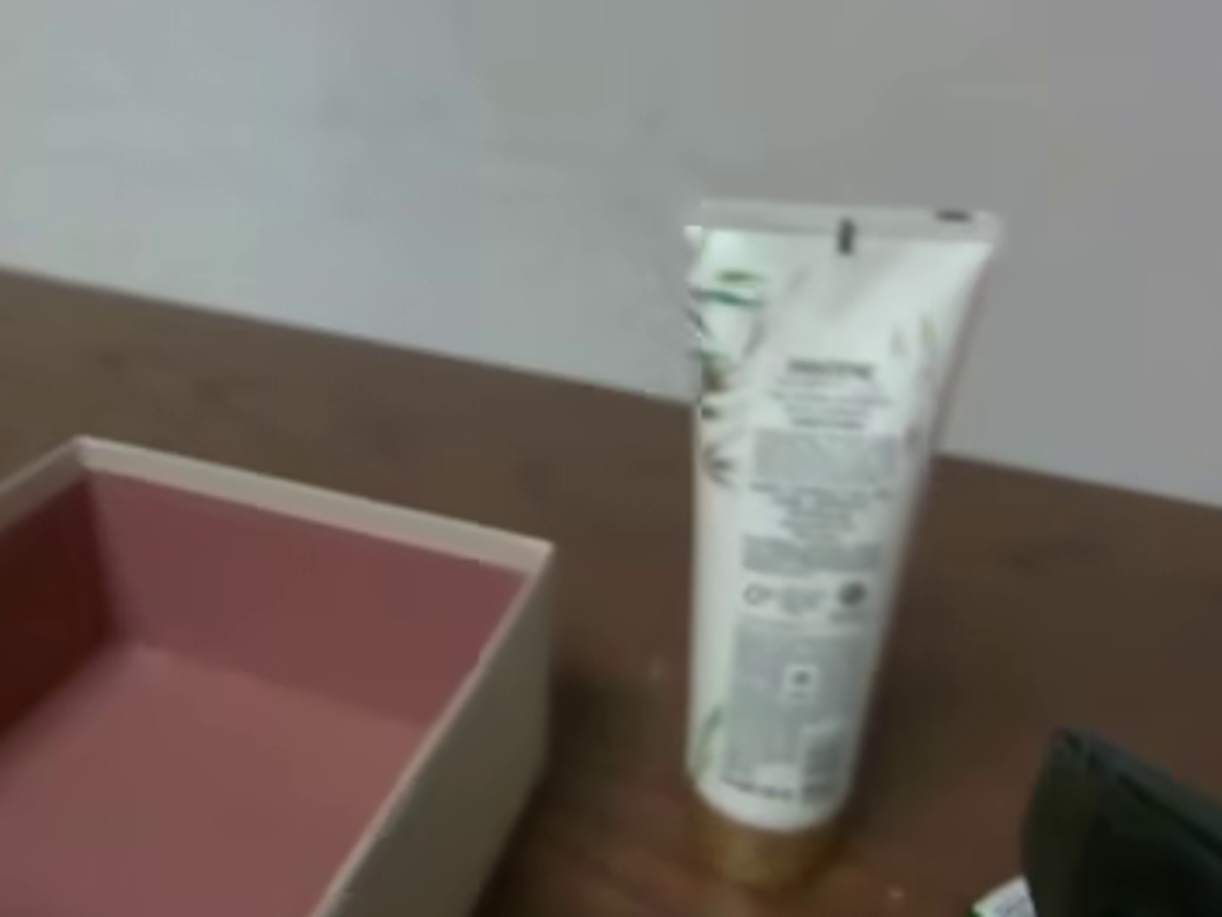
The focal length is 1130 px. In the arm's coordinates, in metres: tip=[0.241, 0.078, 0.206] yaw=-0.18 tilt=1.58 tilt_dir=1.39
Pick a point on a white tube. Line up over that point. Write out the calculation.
White tube: pixel (824, 529)
Where the gripper would land: below the image
Offset right in the image ~ 0.089 m
Offset up in the image ~ 0.185 m
Image right, in the arm's axes = (cos(yaw), sin(yaw)) = (cos(-0.18), sin(-0.18)) = (0.984, -0.179)
Image up, in the arm's axes = (-sin(yaw), cos(yaw)) = (0.179, 0.984)
Move = offset right * image right + offset up * image up = 0.089 * (0.984, -0.179) + 0.185 * (0.179, 0.984) = (0.121, 0.166) m
Goal = tip + move = (0.241, 0.078) + (0.121, 0.166) = (0.362, 0.244) m
Length of the move = sqrt(0.121**2 + 0.166**2) = 0.205 m
Already lined up (within 0.02 m)? 0.205 >= 0.02, so no
